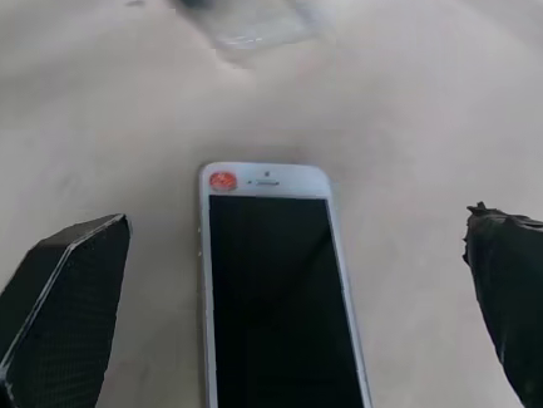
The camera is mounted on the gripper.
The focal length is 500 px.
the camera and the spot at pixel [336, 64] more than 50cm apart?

No

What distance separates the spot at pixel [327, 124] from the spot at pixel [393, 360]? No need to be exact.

Roughly 11cm

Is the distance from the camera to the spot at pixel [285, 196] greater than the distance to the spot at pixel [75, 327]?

Yes

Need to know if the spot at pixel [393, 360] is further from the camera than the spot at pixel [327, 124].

No

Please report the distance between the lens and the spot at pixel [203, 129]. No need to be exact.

Roughly 21cm

